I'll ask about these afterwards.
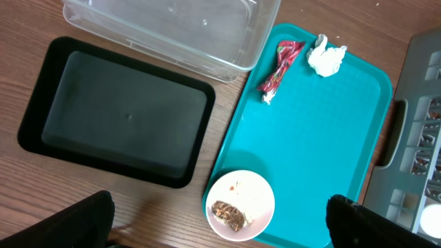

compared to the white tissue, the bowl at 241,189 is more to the left in this shot.
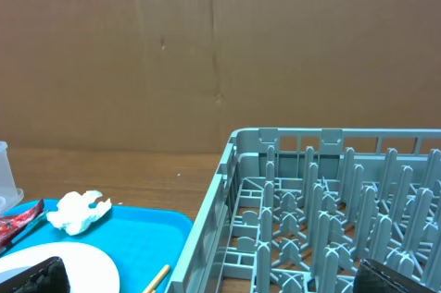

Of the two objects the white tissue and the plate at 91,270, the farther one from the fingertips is the white tissue.
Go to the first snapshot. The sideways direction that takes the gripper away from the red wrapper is left.
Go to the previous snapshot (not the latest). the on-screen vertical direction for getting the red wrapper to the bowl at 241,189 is down
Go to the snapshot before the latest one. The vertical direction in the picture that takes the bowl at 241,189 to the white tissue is up.
